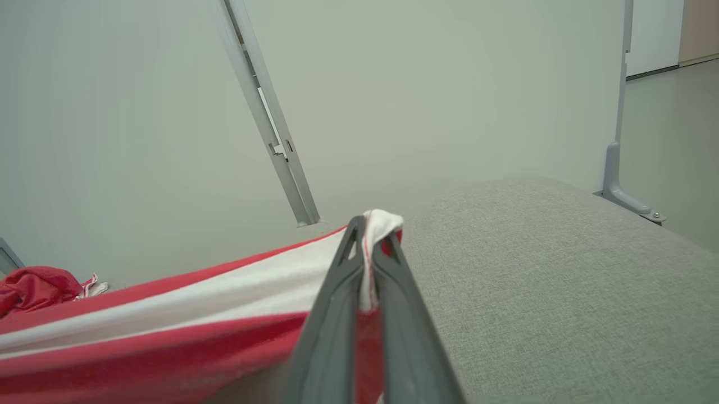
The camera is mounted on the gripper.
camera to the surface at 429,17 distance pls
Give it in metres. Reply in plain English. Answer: The surface at 429,17 is at a depth of 0.692 metres.
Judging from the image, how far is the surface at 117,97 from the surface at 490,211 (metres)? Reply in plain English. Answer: The 3D distance between the surface at 117,97 and the surface at 490,211 comes to 0.966 metres.
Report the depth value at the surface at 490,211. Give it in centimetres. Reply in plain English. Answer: Seen from the camera, the surface at 490,211 lies at a depth of 42.7 centimetres.
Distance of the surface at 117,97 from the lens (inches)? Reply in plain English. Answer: The camera is separated from the surface at 117,97 by 29.0 inches.
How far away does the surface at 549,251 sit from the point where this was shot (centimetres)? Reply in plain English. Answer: Seen from the camera, the surface at 549,251 lies at a depth of 31.7 centimetres.
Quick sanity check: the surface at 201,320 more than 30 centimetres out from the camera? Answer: No
